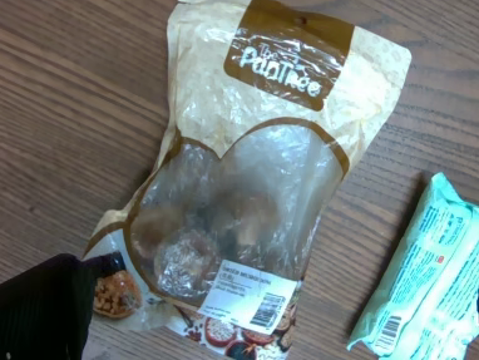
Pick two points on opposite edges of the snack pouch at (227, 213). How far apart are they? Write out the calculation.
Physical size ≈ 21.0 cm
Edge pixels: (184, 335), (300, 11)
Size in pixels = √((300 - 184)² + (335 - 11)²) = 344 px
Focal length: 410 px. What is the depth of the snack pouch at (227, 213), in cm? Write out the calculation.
Distance = focal length · physical size / size in pixels = 410 · 21.0 / 344 = 25.0 cm
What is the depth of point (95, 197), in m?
0.264
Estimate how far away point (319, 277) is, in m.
0.277
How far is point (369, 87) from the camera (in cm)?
26.4
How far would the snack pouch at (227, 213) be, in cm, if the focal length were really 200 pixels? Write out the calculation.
Distance = focal length · physical size / size in pixels = 200 · 21.0 / 344 = 12.2 cm
